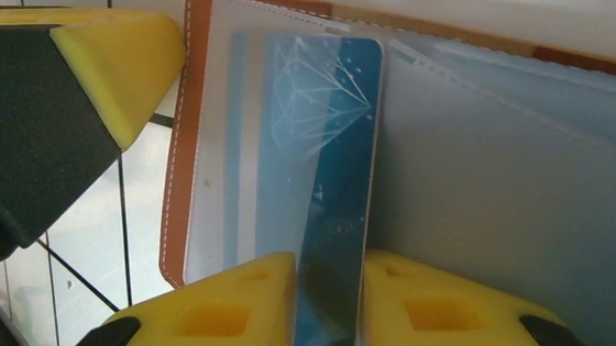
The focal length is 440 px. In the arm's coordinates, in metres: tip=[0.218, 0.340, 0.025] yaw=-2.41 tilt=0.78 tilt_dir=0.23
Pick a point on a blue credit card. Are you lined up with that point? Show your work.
Blue credit card: pixel (336, 130)
Spot straight below the gripper: (328, 272)
Gap right in the image ~ 0.006 m
Gap up in the image ~ 0.032 m
Image right, in the arm's axes = (cos(yaw), sin(yaw)) = (cos(-2.41), sin(-2.41)) = (-0.744, -0.668)
Image up, in the arm's axes = (-sin(yaw), cos(yaw)) = (0.668, -0.744)
Move = gap right * image right + gap up * image up = 0.006 * (-0.744, -0.668) + 0.032 * (0.668, -0.744) = (0.017, -0.028) m
Goal = tip + move = (0.218, 0.340) + (0.017, -0.028) = (0.235, 0.312) m
Distance to move = sqrt(0.017**2 + (-0.028)**2) = 0.033 m
Lined up (within 0.02 m)? 0.033 >= 0.02, so no
